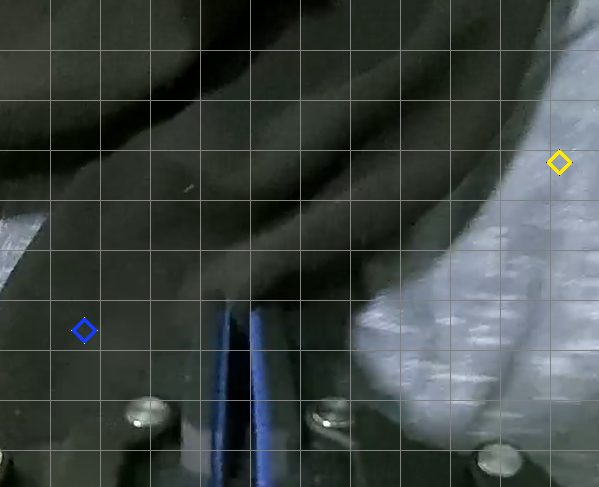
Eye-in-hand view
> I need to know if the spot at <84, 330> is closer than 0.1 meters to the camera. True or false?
false
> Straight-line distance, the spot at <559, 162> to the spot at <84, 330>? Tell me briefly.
The spot at <84, 330> lies at a distance from the spot at <559, 162> of about 0.154 meters.
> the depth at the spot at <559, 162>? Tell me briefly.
From where the picture was taken, the spot at <559, 162> is about 0.148 meters away.
